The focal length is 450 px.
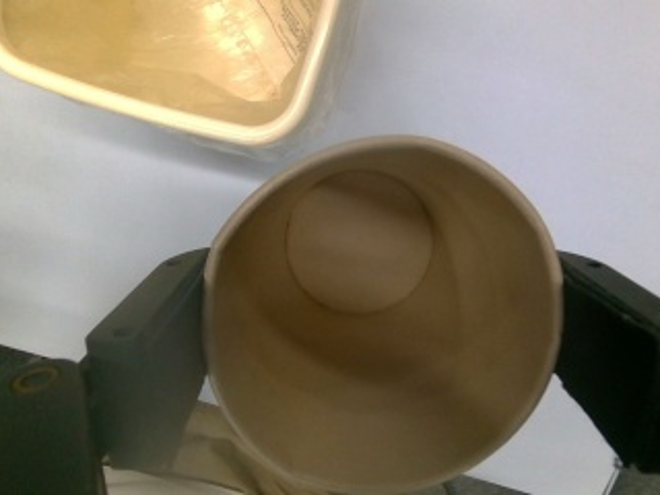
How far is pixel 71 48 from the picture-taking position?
0.249m

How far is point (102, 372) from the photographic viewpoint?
2.47 inches

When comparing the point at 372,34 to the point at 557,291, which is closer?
the point at 557,291

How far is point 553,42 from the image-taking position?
0.331 m

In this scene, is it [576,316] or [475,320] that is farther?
[475,320]

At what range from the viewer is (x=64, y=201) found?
1.184ft

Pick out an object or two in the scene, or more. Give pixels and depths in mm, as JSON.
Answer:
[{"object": "paper cup", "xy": [384, 318], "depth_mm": 150}]

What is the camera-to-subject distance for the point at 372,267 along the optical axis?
0.516 ft

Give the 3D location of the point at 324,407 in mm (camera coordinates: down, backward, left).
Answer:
(34, -96, 1)

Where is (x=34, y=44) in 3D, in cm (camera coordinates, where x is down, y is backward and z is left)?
(-10.1, -22.2, 14.7)

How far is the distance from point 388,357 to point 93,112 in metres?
0.329

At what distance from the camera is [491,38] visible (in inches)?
13.05

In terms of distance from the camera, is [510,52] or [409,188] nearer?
[409,188]

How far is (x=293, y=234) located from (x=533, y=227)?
9.6cm

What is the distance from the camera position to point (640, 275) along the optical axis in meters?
0.370

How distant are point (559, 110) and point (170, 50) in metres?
0.296

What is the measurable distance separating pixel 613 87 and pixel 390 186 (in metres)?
0.288

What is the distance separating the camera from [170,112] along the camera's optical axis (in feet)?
0.680
